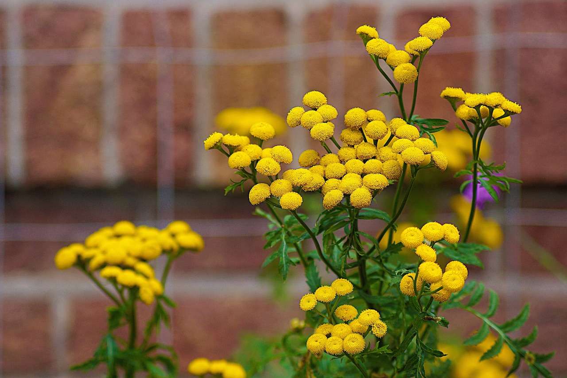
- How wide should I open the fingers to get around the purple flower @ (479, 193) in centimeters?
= 2.4
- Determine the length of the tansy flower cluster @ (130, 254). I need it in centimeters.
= 7.2
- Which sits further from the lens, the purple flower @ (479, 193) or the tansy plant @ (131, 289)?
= purple flower
